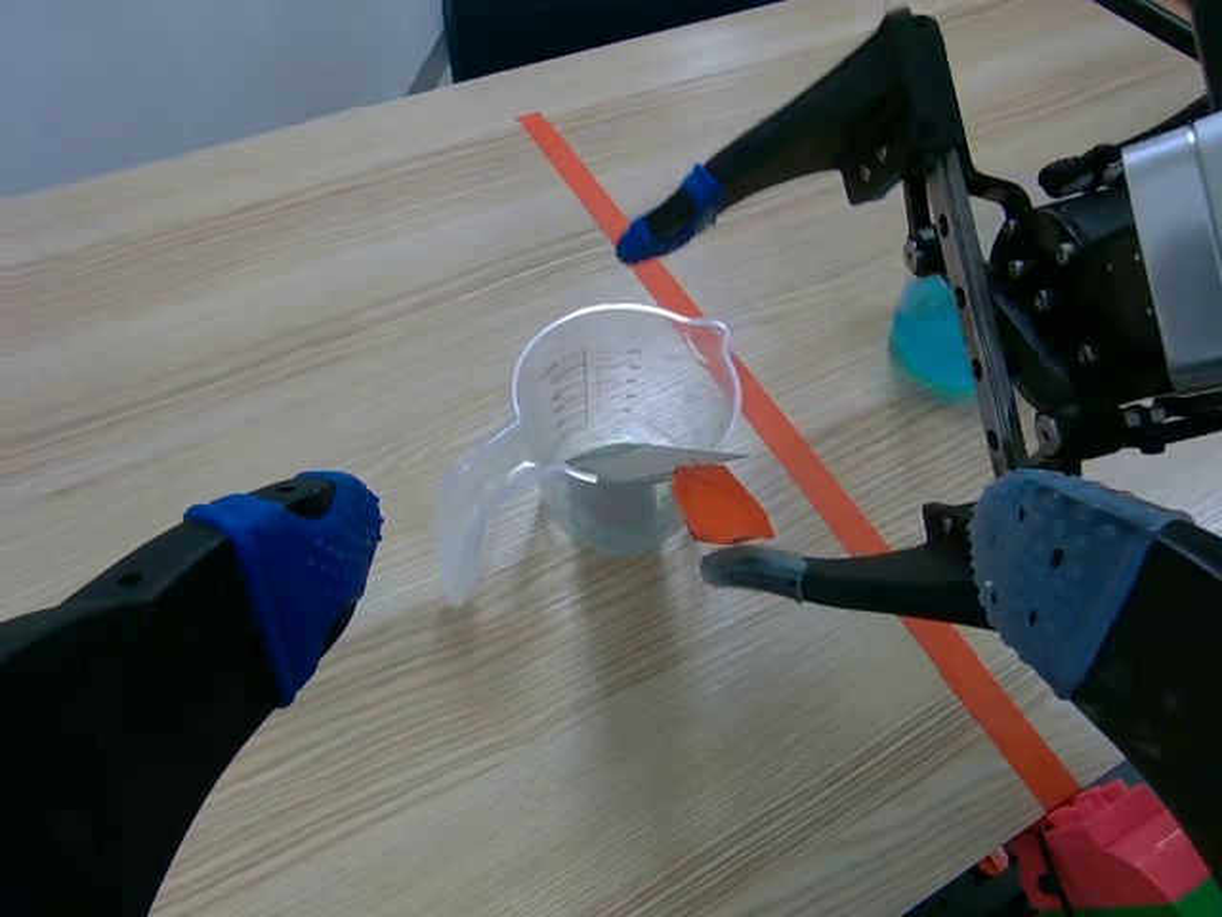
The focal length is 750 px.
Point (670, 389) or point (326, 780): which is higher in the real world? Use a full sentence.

Of point (670, 389) and point (326, 780), point (670, 389) is higher.

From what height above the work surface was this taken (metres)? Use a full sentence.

The camera is 0.328 m above the work surface.

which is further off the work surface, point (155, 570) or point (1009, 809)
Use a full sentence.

Of point (155, 570) and point (1009, 809), point (155, 570) is higher.

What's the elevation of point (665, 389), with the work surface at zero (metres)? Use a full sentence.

Relative to the work surface, the height of point (665, 389) is 0.048 m.

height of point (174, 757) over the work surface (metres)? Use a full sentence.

Point (174, 757) is 0.246 m above the work surface.

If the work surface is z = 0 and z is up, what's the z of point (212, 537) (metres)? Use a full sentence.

Measured up from the work surface, point (212, 537) is at 0.254 m.

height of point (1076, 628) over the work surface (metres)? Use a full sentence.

Point (1076, 628) is 0.244 m above the work surface.

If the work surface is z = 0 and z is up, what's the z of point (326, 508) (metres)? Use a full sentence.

Point (326, 508) is 0.242 m above the work surface.

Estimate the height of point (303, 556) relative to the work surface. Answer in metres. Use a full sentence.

Relative to the work surface, the height of point (303, 556) is 0.243 m.

